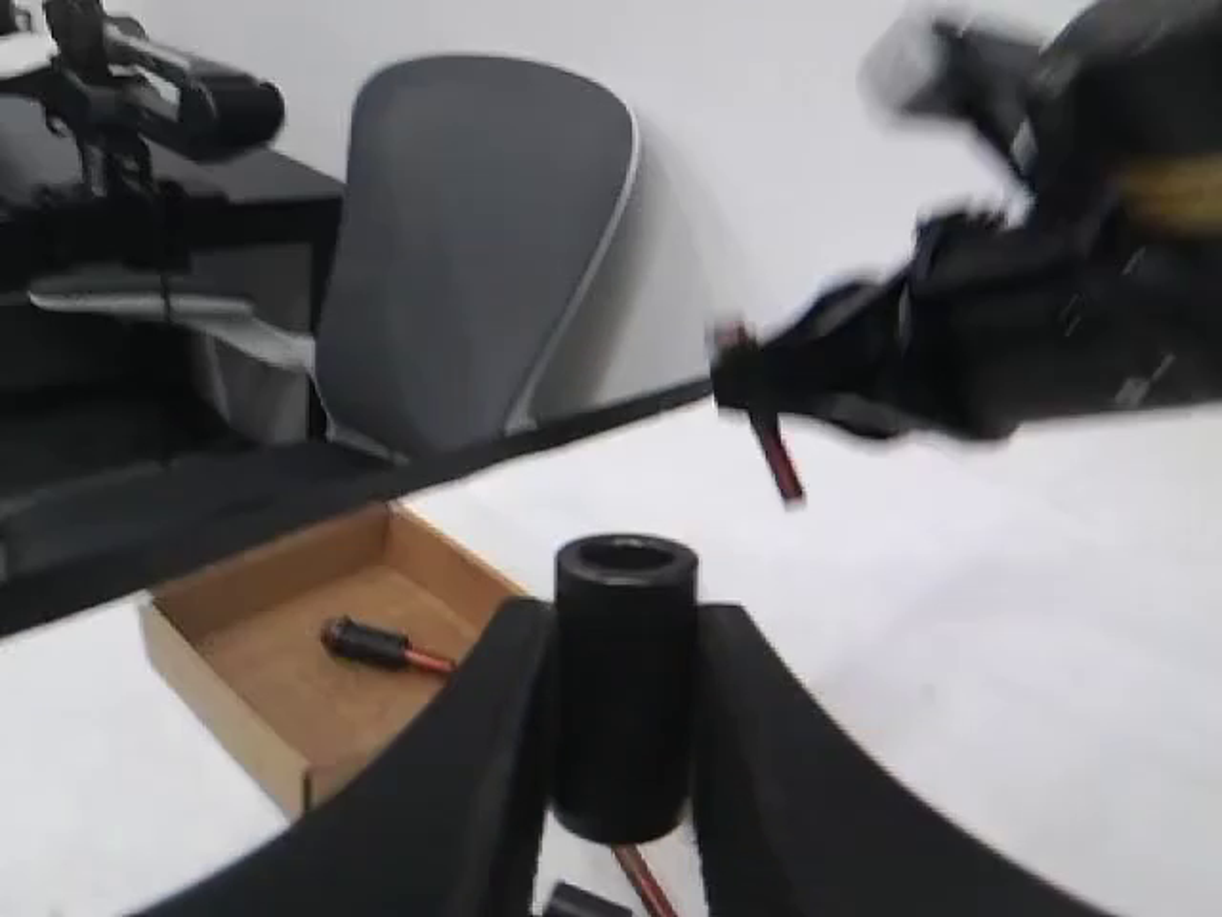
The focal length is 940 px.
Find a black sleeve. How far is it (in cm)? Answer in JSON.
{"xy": [625, 711], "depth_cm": 10.6}
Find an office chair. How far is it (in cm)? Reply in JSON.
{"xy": [468, 249], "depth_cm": 106.6}
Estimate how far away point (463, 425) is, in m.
1.068
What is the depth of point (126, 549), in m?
0.575
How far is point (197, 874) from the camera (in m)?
0.387
